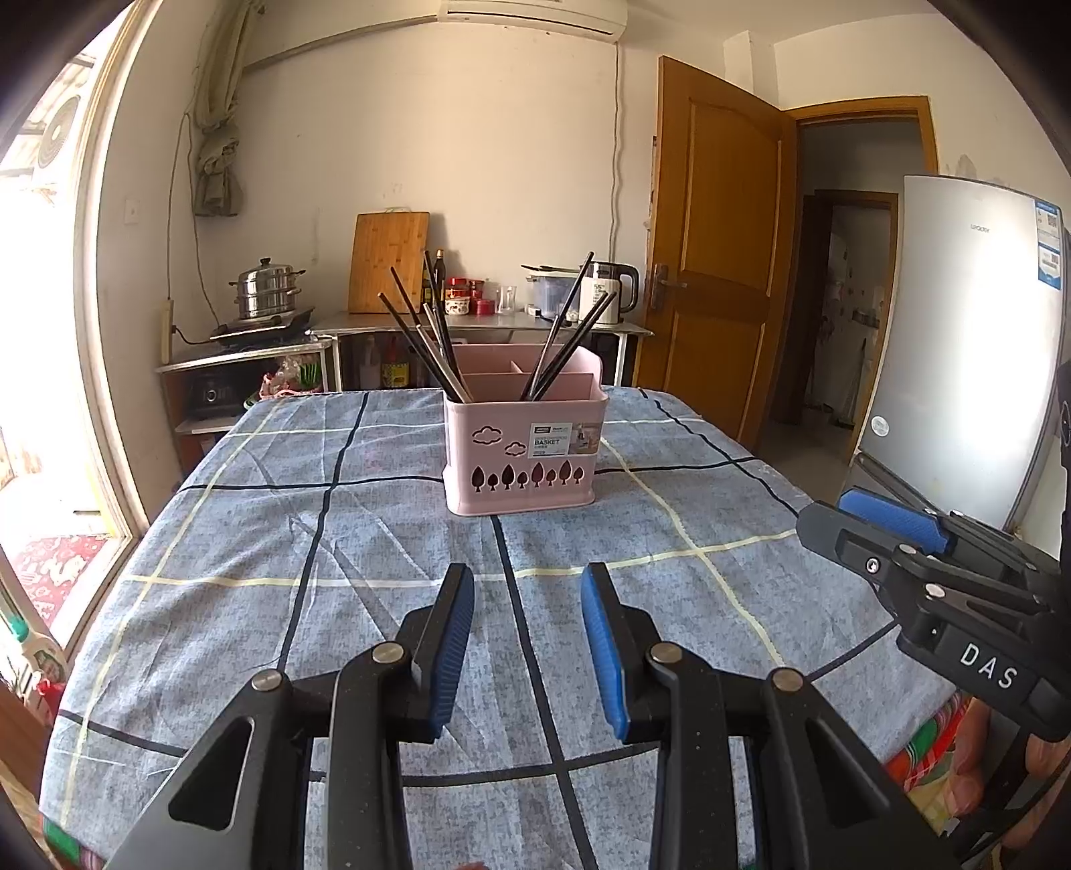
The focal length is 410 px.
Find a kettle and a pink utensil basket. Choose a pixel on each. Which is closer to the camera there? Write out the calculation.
Kettle: at (604, 276), depth ≈ 130.8 cm
Pink utensil basket: at (515, 454), depth ≈ 37.2 cm
Depths: 37.2 < 130.8
Closer to the camera: pink utensil basket
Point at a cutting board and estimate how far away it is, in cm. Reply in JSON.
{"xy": [388, 239], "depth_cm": 141.8}
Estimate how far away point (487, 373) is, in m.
0.416
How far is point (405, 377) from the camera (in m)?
1.618
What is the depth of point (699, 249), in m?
1.387
